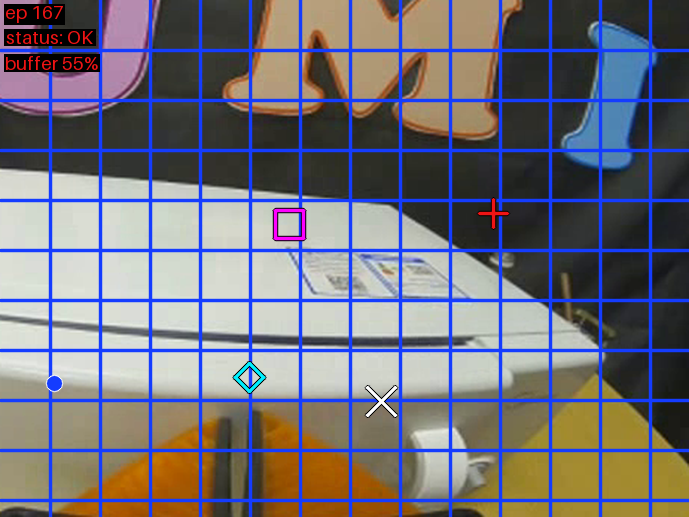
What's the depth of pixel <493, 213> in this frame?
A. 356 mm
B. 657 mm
B
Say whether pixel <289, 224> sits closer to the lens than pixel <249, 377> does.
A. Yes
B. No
B
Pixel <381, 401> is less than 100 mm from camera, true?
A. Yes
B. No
B
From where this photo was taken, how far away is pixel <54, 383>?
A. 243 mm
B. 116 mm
B
